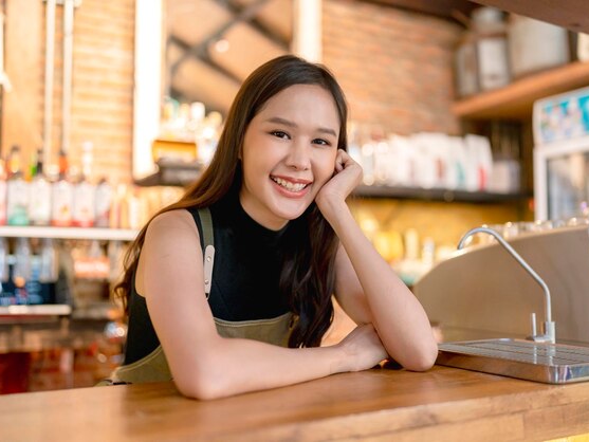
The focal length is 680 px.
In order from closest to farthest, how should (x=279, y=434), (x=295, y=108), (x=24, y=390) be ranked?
(x=279, y=434)
(x=295, y=108)
(x=24, y=390)

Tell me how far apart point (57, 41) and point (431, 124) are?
2530mm

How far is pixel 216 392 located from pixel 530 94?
379 centimetres

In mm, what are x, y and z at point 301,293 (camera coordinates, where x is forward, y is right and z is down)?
(1619, 18, 172)

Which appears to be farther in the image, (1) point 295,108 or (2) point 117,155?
(2) point 117,155

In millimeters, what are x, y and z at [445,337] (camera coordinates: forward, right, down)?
(1797, 401, 309)

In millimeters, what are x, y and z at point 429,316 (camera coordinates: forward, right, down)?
(2118, 422, 299)

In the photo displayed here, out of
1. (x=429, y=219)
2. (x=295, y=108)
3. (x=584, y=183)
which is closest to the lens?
(x=295, y=108)

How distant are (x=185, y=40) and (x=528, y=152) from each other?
8.50 feet

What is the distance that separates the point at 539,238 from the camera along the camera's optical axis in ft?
5.71

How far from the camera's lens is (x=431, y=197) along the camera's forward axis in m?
4.40

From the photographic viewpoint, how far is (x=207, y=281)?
1.47 m

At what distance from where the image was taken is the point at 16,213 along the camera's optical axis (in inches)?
130

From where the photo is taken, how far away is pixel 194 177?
11.2 ft

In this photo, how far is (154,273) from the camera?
1229mm

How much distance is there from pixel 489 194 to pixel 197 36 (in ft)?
7.00

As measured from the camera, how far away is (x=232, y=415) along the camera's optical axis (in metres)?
0.89

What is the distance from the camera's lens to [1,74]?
10.6ft

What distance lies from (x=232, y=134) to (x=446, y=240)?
11.3ft

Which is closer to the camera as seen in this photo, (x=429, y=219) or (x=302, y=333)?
(x=302, y=333)

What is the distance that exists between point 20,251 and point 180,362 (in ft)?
8.52

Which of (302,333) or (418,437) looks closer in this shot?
(418,437)

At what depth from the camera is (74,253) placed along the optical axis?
3.56 metres
